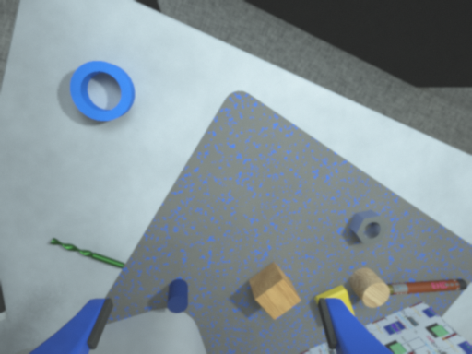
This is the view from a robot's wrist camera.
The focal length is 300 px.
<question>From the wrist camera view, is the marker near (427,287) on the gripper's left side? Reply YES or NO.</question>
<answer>NO</answer>
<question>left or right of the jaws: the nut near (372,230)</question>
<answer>Right</answer>
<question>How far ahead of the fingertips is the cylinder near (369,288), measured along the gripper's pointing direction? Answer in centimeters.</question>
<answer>About 15 cm</answer>
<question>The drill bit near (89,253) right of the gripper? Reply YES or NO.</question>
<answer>NO</answer>
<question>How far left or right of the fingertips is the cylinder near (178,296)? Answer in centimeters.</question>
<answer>5 cm to the left</answer>
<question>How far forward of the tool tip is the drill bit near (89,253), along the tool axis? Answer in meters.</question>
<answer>About 0.14 m</answer>
